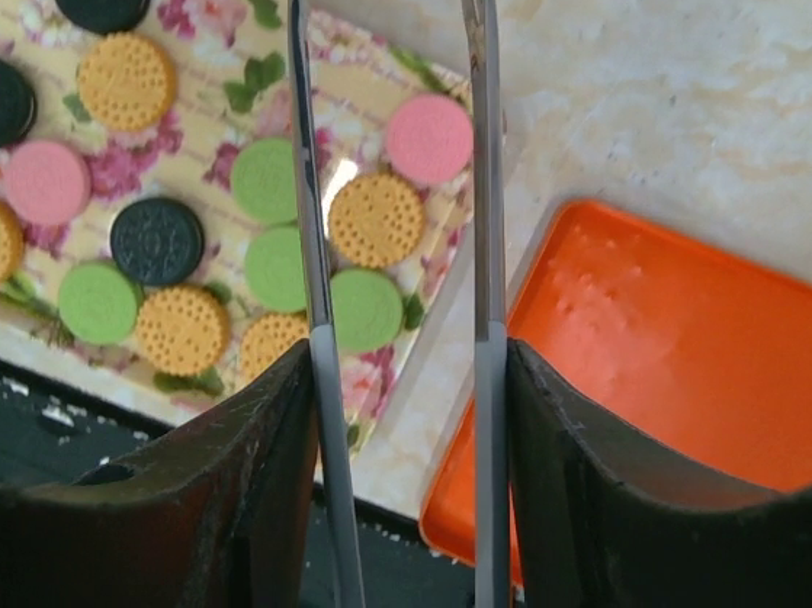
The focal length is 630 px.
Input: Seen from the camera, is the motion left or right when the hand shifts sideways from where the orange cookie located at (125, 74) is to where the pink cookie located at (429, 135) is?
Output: Right
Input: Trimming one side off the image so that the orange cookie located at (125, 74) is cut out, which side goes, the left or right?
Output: Left
